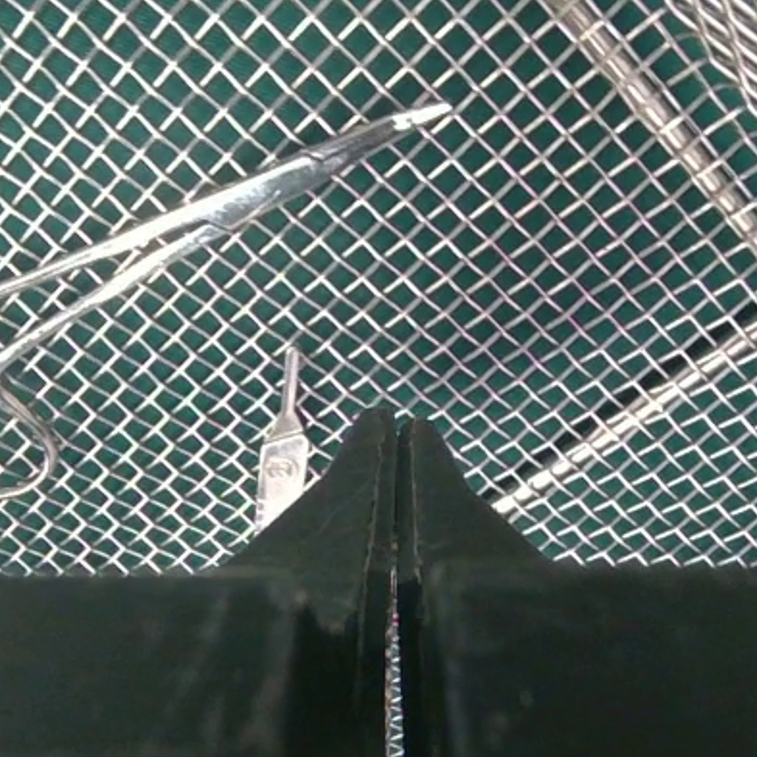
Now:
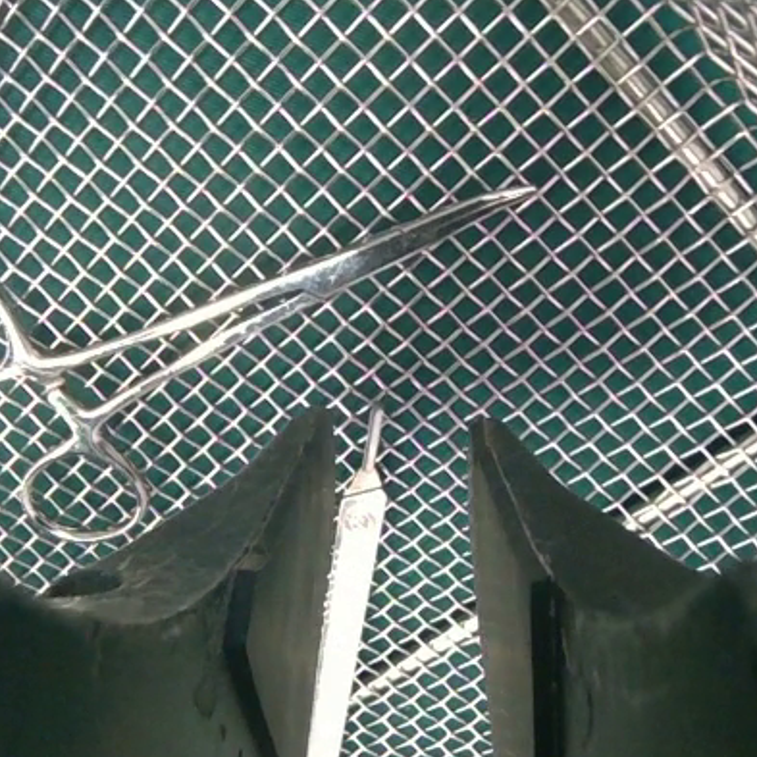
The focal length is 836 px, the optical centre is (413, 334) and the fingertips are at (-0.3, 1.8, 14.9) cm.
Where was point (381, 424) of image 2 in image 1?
[299, 365]
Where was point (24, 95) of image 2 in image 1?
out of view
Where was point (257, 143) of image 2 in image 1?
[148, 61]
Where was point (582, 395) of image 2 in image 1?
[509, 330]
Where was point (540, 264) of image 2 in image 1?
[457, 193]
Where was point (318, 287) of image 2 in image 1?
[223, 219]
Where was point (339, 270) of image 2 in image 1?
[245, 199]
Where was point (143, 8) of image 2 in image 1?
out of view
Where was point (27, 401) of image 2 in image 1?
out of view
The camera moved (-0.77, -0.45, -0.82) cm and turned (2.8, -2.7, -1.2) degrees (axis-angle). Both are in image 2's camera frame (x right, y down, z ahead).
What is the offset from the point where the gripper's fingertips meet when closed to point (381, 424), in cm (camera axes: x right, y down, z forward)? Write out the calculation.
Same point in image 1: (299, 365)
Lens distortion: small
Without the rotation = (299, 365) rotated by (-2.8, 2.7, 1.2) degrees = (338, 404)
Disparity in x = 338 - 381 = -43 px
Pixels from centre = 338 - 413 = -75 px
Depth = (focal length * move right - pixels from centre * move ahead) / disparity = (836 * (-0.77) - (-75) * (-0.82)) / (-43) = (-643.72 - 61.5) / (-43) = -705.22 / (-43) = 16.4 cm
Right of the camera = (x - centre x) * depth / focal length = (381 - 413) * 16.4 / 836 = -0.6 cm
Down from the camera = (y - centre y) * depth / focal length = (424 - 334) * 16.4 / 836 = 1.8 cm
From the fingertips = (right, down, depth) - fingertips = (-0.6, 1.8, 16.4) - (-0.3, 1.8, 14.9) = (-0.3, 0.0, 1.5) cm
Between the fingers? maybe
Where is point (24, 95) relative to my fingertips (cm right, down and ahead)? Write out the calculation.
Same point in image 1: out of view, so can't triangulate
Depth ≈ 14.1 cm
Right of the camera = (x - centre x) * depth / focal length = (24 - 413) * 14.1 / 836 = -6.6 cm
Down from the camera = (y - centre y) * depth / focal length = (95 - 334) * 14.1 / 836 = -4.0 cm
From the fingertips = (right, down, depth) - fingertips = (-6.6, -4.0, 14.1) - (-0.3, 1.8, 14.9) = (-6.3, -5.8, -0.8) cm
Between the fingers? no
